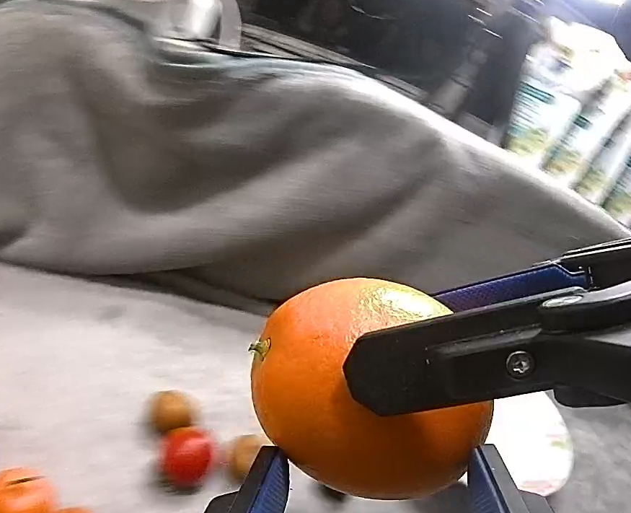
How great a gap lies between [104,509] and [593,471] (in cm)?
40.7

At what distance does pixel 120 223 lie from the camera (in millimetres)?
316

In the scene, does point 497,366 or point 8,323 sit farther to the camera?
point 8,323

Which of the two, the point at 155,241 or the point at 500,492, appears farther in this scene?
the point at 155,241

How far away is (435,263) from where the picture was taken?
362 mm

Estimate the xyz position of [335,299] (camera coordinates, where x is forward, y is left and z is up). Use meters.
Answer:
(0.118, -0.005, -0.012)

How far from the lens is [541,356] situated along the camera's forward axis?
69mm

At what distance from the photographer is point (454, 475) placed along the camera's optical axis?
0.11 meters

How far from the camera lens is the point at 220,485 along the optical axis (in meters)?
0.22

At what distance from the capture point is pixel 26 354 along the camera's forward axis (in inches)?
9.47

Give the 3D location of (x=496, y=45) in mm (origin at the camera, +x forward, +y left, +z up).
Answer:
(371, -163, 212)

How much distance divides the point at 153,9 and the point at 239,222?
183 mm

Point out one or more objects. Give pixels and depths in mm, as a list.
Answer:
- big orange (316, 395): 103 mm
- heaped grey blanket (171, 148): 298 mm
- red fruit (186, 453): 203 mm

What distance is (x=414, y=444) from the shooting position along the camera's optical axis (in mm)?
102

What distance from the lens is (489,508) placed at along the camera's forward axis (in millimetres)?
82

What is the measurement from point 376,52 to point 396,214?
0.87m

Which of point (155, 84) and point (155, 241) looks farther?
point (155, 241)

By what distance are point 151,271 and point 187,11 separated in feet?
0.67
